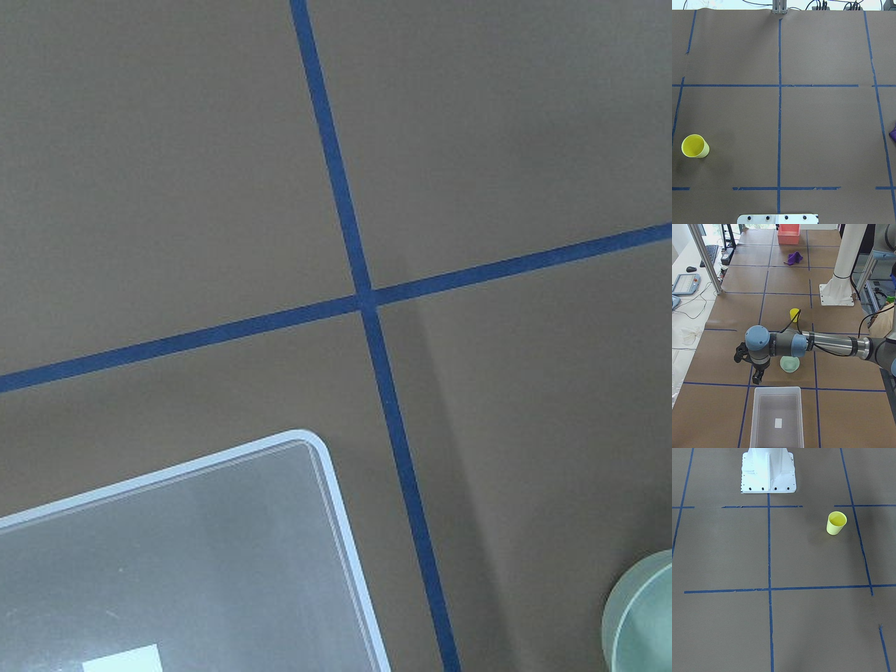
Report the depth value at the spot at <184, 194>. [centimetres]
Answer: 40.8 centimetres.
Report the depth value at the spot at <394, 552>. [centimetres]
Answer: 39.5 centimetres.
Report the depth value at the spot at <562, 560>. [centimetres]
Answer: 39.3 centimetres.
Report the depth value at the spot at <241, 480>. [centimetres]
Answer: 39.8 centimetres.
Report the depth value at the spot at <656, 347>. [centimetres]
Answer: 39.9 centimetres.
